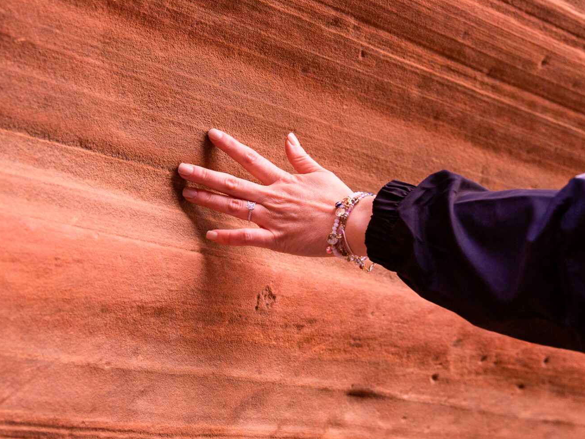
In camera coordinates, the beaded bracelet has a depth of 78.2 centimeters.
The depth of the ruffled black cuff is 75.1 centimeters.
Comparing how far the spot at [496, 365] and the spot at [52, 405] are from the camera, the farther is the spot at [496, 365].
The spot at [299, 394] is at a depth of 89.2 centimeters.
